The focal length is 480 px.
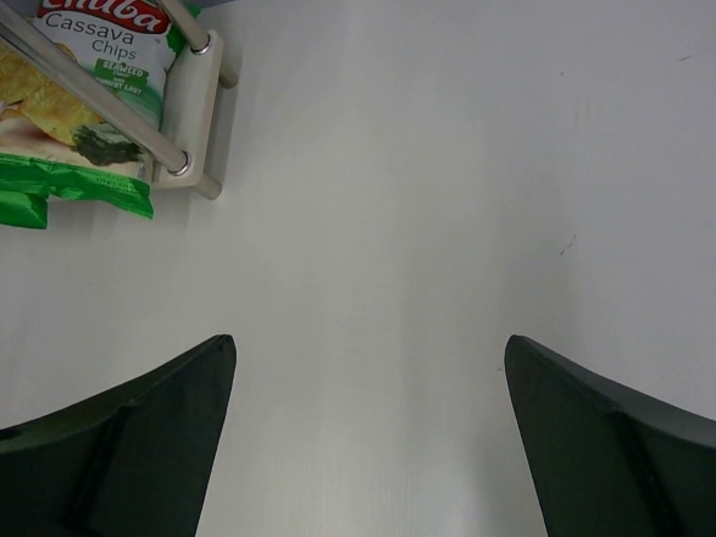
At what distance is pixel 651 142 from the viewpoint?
0.44 metres

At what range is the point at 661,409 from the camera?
0.08 metres

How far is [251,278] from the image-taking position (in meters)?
0.53

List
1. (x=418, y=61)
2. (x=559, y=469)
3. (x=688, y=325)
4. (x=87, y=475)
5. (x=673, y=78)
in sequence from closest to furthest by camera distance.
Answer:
(x=87, y=475) < (x=559, y=469) < (x=688, y=325) < (x=673, y=78) < (x=418, y=61)

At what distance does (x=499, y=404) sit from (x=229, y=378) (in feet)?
1.07

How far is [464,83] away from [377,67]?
0.11m

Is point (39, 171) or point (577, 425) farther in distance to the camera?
point (39, 171)

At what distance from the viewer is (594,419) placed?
0.09m

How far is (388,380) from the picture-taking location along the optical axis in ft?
1.47

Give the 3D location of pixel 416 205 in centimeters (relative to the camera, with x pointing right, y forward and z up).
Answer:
(6.1, 49.6, 6.5)

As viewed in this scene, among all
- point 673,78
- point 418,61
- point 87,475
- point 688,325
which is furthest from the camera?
point 418,61

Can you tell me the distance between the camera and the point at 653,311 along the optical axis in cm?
39.8

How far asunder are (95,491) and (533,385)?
98mm

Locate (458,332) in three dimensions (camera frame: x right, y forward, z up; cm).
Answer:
(9.4, 44.3, -6.0)

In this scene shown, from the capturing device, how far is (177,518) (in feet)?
0.35

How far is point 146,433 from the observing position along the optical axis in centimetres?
9.4

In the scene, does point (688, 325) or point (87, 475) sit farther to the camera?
point (688, 325)

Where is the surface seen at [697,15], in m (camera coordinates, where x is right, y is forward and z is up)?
(0.338, 0.468, 0.252)

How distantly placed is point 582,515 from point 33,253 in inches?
28.84

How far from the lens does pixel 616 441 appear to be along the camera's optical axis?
78 millimetres

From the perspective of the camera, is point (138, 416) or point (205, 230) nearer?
point (138, 416)

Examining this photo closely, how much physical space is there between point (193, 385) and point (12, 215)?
55.0 centimetres

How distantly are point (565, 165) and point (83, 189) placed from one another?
0.48m
